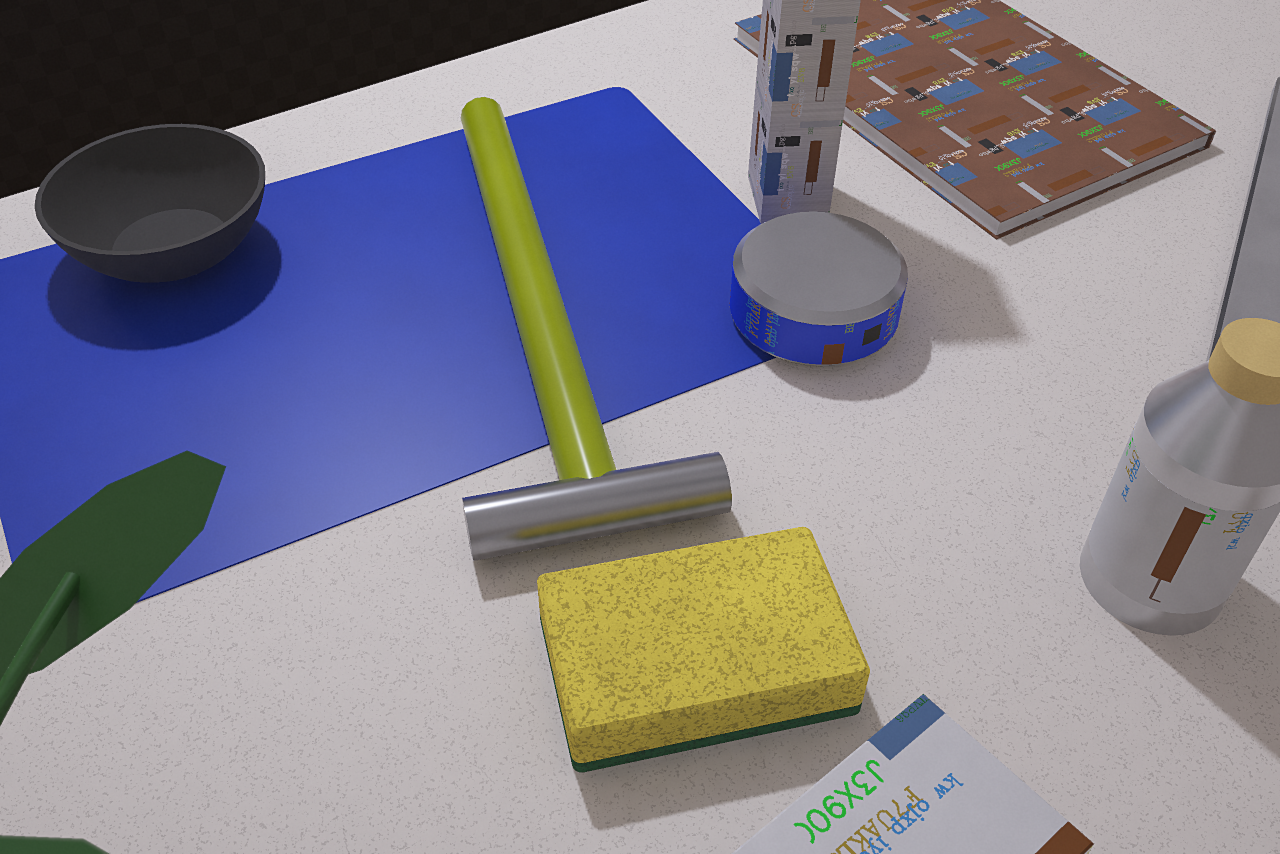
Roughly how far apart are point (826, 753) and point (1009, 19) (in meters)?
0.554

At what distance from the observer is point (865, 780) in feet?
1.279

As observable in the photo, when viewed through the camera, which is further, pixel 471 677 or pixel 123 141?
pixel 123 141

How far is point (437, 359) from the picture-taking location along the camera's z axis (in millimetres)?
607

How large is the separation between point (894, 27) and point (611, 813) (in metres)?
0.567

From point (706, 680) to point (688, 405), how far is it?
171 mm

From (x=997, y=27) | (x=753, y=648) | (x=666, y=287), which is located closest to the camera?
(x=753, y=648)

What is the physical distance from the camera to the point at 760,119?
664mm

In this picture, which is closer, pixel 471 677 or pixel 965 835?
pixel 965 835

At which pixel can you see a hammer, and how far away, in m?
[564, 394], 0.555 m

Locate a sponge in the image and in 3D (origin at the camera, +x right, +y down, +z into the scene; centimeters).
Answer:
(698, 647), at (2.2, 8.1, 46.1)

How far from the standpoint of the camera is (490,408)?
1.918ft

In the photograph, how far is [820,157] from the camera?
656 mm

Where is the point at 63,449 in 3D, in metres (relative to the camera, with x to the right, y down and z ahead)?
(-0.260, 0.010, 0.564)

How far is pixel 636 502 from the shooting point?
517mm

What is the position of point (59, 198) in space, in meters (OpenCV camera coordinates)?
(-0.298, -0.117, 0.643)

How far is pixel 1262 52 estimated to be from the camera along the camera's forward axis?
32.21 inches

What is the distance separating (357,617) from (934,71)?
1.636ft

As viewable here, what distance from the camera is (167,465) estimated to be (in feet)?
0.804
